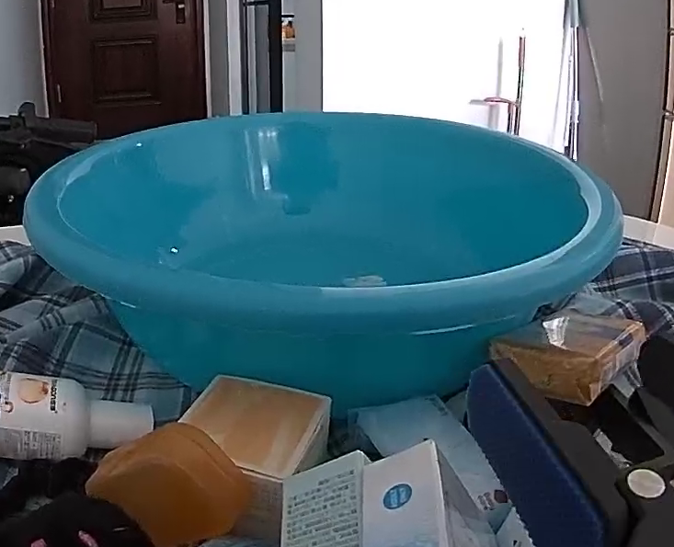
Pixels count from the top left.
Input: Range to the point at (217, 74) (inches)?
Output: 140.1 inches
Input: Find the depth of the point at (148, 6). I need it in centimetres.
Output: 360.6 centimetres
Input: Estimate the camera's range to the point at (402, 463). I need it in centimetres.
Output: 15.3 centimetres
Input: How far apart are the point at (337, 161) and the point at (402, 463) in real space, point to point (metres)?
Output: 0.351 metres
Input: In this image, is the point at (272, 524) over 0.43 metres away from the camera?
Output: no
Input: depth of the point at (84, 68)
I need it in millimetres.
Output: 3629 millimetres
